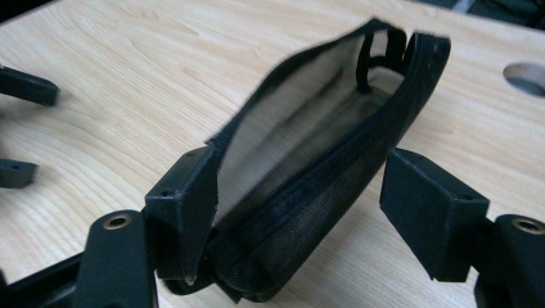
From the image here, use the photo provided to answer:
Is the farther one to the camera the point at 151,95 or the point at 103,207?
the point at 151,95

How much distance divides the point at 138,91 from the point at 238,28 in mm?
136

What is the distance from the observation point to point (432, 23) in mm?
310

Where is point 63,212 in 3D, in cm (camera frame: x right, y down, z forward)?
(-14.4, 4.1, 19.2)

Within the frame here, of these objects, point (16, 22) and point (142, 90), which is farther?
point (16, 22)

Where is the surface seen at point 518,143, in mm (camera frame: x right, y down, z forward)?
(185, -8, 208)

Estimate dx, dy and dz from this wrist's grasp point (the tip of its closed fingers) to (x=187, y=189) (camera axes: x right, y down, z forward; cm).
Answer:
(-3.1, 0.3, -4.1)

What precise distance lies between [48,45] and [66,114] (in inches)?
5.36

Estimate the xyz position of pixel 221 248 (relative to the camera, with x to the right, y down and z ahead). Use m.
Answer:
(-0.017, 0.032, 0.094)

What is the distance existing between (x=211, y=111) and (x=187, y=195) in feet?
0.599

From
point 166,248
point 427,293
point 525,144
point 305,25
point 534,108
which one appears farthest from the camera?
point 305,25

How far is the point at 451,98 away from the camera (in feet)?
0.786

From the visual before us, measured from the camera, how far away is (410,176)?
8.3cm

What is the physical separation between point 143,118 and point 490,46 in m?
0.343

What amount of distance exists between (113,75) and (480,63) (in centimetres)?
36.1

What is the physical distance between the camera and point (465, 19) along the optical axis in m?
0.311

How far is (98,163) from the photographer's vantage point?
216 millimetres

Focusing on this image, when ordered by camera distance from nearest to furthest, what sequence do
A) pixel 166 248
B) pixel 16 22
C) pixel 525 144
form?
1. pixel 166 248
2. pixel 525 144
3. pixel 16 22

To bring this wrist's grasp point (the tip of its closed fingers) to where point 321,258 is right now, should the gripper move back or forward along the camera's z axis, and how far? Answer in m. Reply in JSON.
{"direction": "forward", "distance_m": 0.054}

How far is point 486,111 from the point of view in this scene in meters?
0.229

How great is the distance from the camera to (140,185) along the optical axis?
0.202m

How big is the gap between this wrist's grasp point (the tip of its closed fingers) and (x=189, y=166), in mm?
44

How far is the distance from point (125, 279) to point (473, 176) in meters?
0.220

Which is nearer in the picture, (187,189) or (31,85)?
(187,189)

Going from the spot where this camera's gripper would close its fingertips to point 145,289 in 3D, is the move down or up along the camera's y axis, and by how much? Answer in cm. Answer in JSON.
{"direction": "down", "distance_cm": 1.7}

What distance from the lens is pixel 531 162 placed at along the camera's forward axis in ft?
0.650

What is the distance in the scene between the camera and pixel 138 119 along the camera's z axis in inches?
9.54
